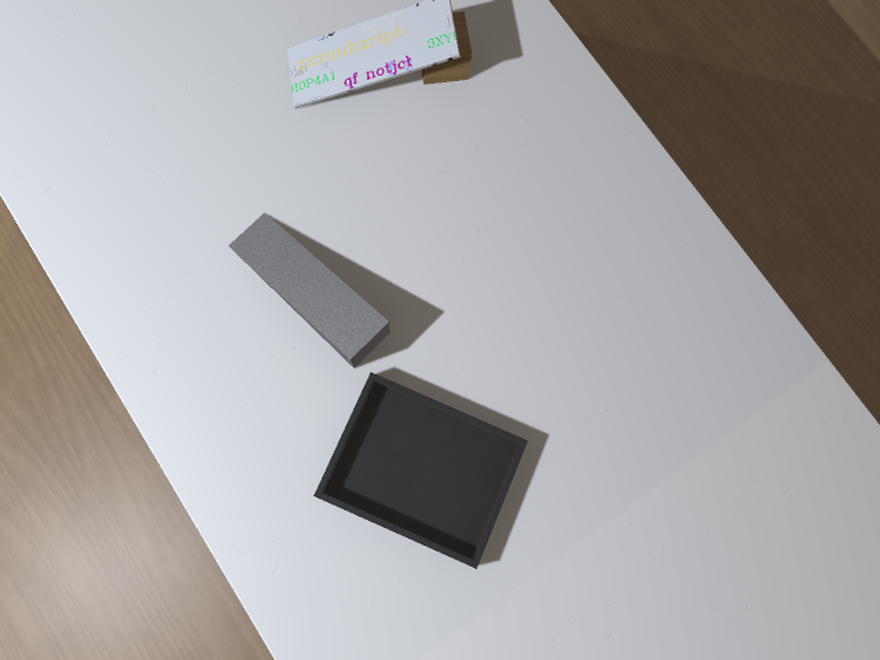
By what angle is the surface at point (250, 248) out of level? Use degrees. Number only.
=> 16
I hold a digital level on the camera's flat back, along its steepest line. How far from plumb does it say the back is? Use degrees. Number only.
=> 78
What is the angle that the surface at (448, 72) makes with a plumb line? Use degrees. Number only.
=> 0
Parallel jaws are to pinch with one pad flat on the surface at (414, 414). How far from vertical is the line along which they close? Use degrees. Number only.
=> 0
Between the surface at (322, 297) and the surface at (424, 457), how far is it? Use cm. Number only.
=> 17.1
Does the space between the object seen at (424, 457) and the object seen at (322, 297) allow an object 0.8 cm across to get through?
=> yes
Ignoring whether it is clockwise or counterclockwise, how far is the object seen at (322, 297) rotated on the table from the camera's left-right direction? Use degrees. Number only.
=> 44
